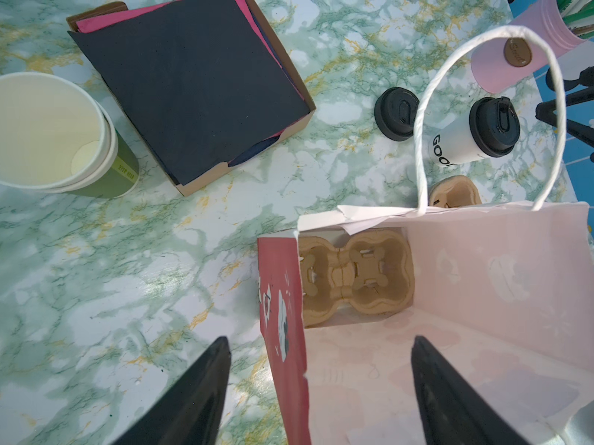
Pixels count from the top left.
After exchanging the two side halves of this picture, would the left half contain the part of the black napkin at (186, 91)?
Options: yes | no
no
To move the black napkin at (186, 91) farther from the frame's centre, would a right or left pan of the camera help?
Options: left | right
right
